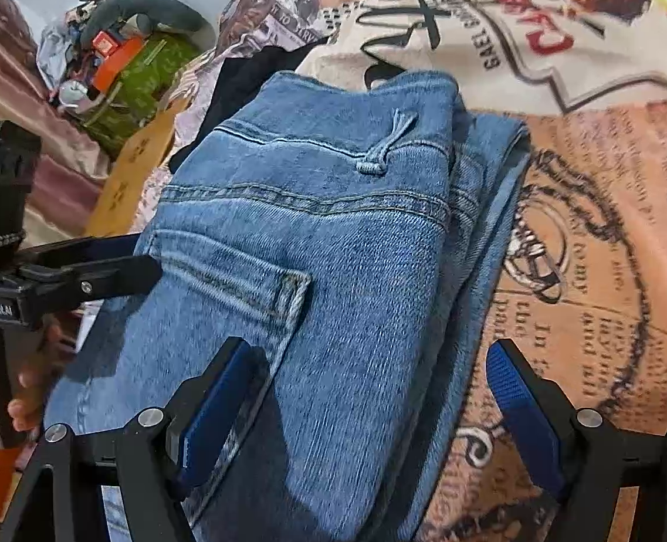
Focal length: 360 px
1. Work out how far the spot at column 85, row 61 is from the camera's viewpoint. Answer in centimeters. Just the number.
124
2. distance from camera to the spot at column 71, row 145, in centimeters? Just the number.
140
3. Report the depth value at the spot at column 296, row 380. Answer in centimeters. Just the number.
11
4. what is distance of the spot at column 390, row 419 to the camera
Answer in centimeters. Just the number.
10
